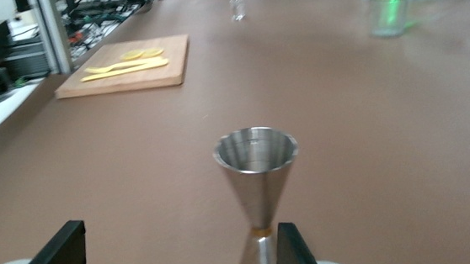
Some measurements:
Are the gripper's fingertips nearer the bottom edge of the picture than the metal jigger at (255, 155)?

yes

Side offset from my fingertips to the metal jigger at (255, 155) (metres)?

0.052 to the right

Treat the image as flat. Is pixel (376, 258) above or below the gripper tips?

below

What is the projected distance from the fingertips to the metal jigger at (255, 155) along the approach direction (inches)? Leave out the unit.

3.9

